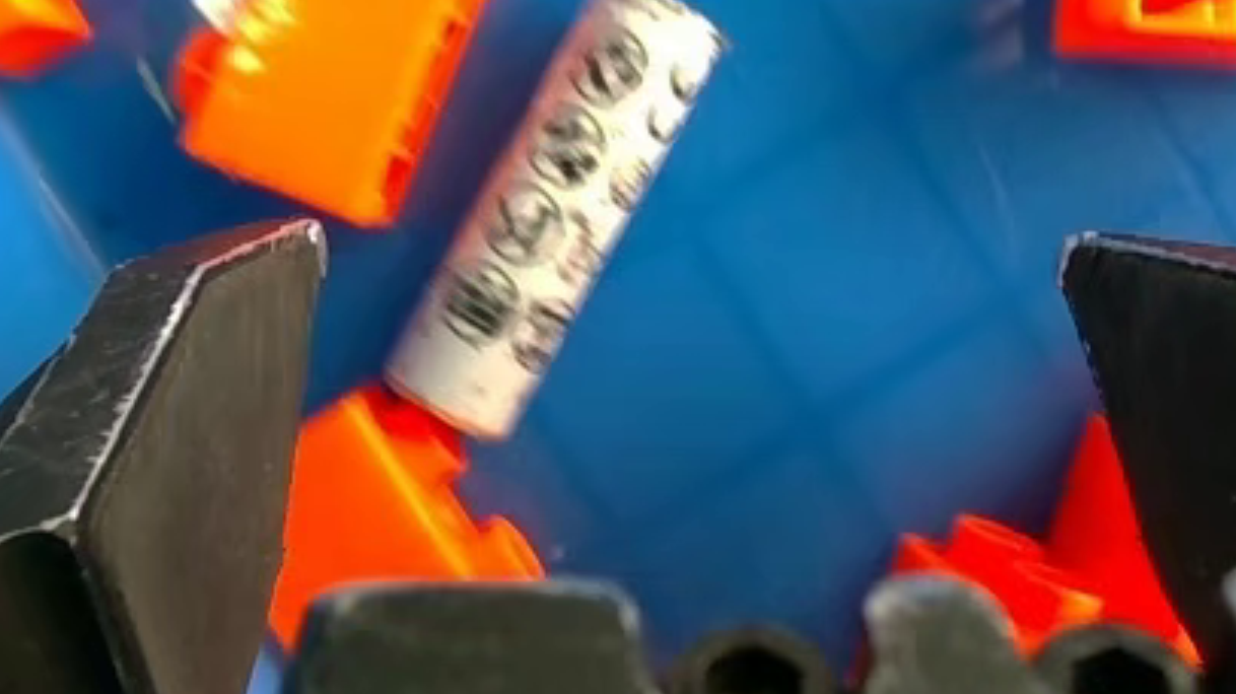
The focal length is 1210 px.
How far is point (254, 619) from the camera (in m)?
0.087
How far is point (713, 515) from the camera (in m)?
0.143
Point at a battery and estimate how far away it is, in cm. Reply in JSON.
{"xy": [561, 202], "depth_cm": 13.0}
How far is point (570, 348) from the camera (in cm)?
14.1
